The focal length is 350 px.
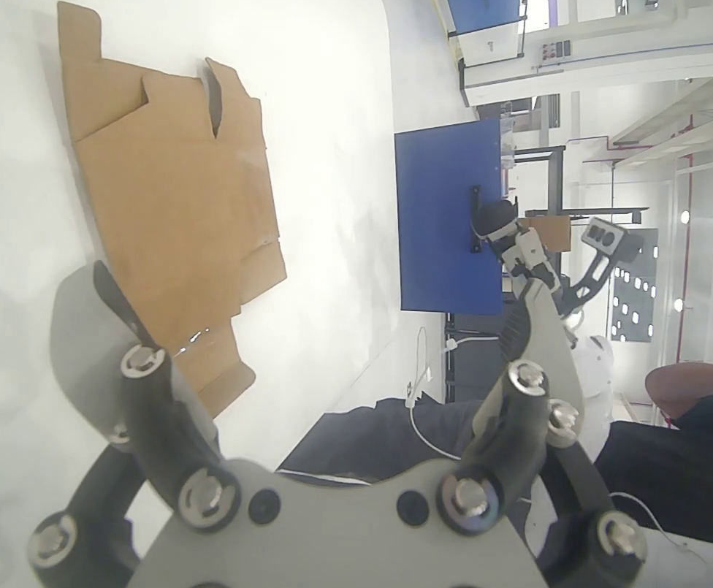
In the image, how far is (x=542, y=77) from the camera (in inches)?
211.93

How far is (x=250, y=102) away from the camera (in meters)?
0.25

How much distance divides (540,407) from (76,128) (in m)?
0.21

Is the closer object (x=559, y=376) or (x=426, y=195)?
(x=559, y=376)

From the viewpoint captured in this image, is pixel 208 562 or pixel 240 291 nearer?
pixel 208 562

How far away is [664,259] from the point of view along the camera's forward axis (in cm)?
606.7

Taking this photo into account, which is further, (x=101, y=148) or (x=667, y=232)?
(x=667, y=232)

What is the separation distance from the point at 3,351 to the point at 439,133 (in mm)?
763

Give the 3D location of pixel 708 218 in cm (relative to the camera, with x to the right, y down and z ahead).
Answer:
(584.4, -123.0, 555.5)

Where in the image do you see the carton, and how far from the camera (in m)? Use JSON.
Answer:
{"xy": [172, 187], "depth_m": 0.191}

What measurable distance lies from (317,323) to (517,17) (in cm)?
587.7

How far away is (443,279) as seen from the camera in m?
0.76

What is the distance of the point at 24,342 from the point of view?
0.14 metres

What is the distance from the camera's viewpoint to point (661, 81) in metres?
4.92

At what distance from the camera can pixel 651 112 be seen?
18.149 ft

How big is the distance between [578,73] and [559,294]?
263.32 inches

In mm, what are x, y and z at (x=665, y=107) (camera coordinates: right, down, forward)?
(5112, -3057, 5397)

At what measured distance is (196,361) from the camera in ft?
0.76
